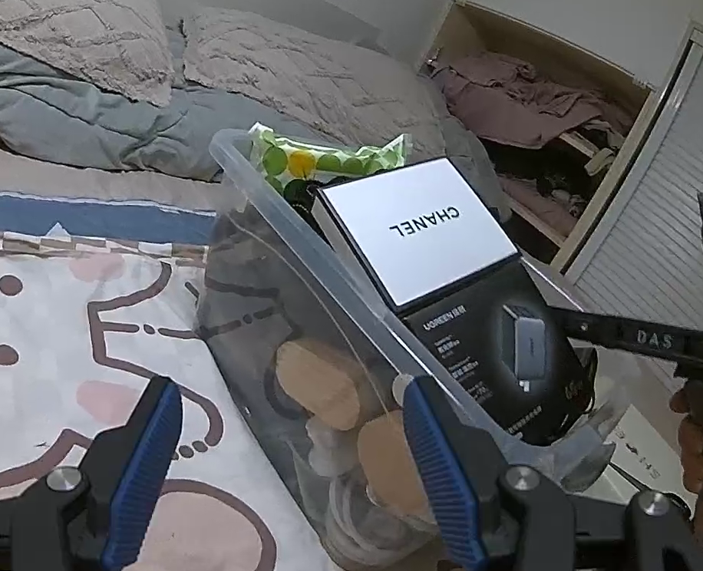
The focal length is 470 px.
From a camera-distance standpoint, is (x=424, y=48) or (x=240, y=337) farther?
(x=424, y=48)

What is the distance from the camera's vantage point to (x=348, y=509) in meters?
0.32

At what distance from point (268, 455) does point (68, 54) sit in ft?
2.11

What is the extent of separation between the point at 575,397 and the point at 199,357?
0.33 m

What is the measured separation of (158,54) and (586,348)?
75.8cm

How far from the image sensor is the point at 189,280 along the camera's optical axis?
1.637 feet

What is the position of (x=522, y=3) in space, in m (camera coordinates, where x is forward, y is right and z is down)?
(1.250, 0.580, -0.886)

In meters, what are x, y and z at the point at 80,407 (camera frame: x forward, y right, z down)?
(0.308, -0.202, 0.096)

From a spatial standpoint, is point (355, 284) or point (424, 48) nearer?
point (355, 284)

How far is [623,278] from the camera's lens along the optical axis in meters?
1.11

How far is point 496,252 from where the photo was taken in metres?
0.30

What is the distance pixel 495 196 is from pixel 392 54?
62.7 cm

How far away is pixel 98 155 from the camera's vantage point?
0.63 meters

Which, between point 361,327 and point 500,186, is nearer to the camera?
point 361,327

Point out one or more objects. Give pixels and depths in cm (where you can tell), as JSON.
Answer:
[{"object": "white Chanel box", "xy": [420, 228], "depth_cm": 29.4}, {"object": "clear plastic bin", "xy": [285, 232]}, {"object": "green dotted pouch", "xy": [324, 159], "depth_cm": 40.9}, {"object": "black charger box", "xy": [509, 354], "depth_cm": 26.2}]

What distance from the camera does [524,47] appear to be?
56.23 inches

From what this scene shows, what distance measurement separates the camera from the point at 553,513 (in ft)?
0.24

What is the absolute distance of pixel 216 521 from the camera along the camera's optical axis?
0.29 m
